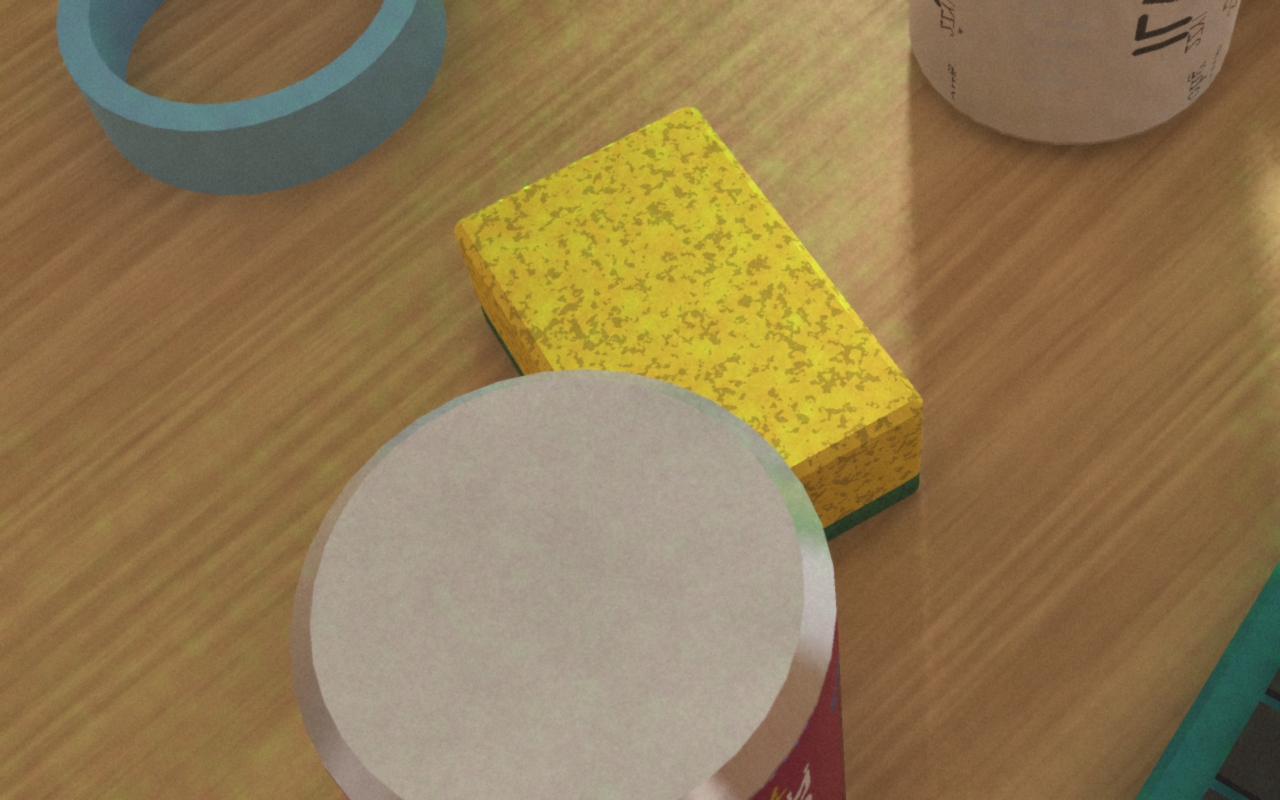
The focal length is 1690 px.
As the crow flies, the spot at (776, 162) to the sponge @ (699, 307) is 7.4cm.
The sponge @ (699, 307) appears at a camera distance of 33.4cm.
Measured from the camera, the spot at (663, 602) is 22.1cm away.
